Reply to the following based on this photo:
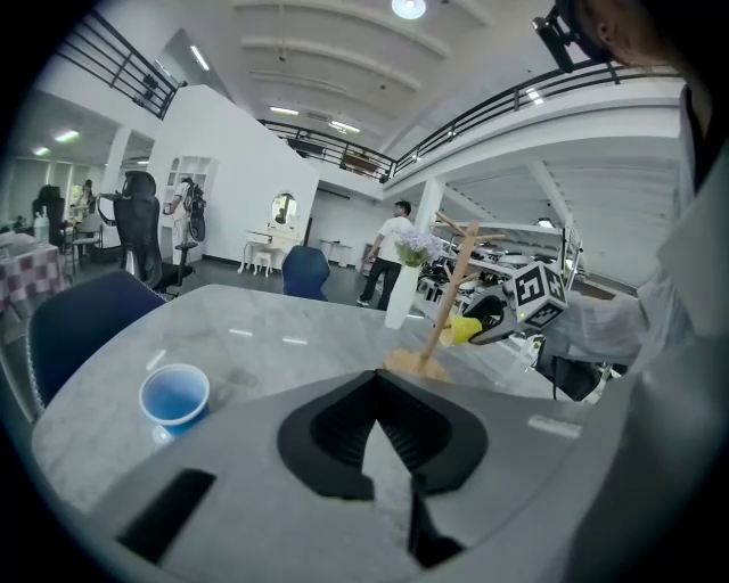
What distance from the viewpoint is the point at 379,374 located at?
98 millimetres

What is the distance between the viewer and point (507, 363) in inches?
19.58

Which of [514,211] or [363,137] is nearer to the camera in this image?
[514,211]

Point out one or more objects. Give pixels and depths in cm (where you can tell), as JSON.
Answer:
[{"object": "table", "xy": [286, 336], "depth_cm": 36.2}, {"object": "blue cup", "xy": [174, 397]}]

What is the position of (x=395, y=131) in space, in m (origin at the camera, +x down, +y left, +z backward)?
(-4.574, -0.764, -3.955)

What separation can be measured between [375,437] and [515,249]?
95.36 inches

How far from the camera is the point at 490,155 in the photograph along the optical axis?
142.5cm

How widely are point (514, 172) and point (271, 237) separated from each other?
12.405 ft

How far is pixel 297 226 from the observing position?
2899mm

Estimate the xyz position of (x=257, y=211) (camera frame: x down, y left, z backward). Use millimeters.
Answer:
(-1335, 1932, -2532)

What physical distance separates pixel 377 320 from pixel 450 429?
1.792ft

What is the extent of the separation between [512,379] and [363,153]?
5534mm

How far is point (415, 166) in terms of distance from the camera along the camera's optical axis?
2.858m

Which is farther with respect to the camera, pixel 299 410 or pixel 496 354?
pixel 496 354

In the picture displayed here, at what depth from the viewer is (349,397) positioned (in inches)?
3.01

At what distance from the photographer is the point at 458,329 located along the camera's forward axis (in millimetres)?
309

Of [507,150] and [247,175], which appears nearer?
[507,150]

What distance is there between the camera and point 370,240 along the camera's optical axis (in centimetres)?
527.4
